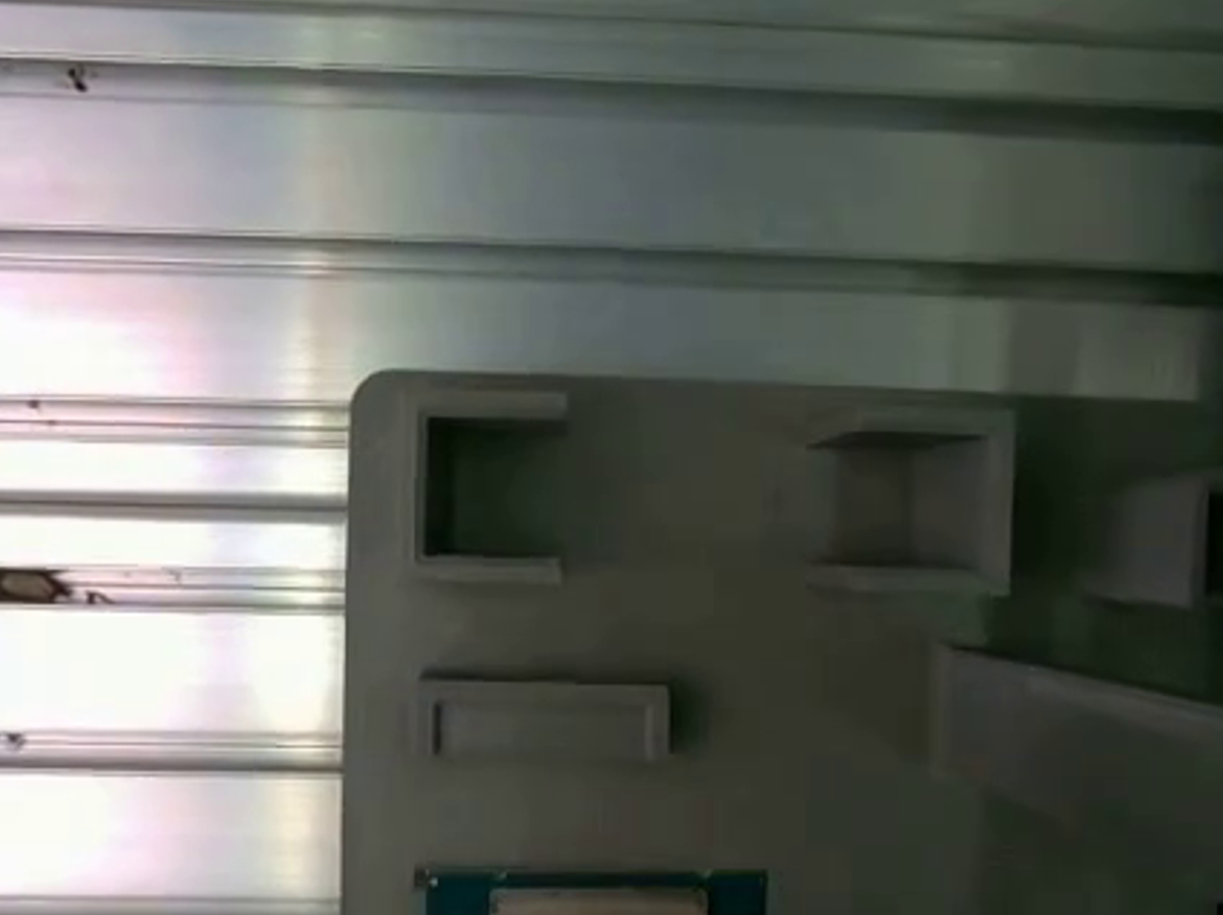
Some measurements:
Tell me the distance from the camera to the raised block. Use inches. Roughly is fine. 10
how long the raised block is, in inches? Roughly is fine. 2
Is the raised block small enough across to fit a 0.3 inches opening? no
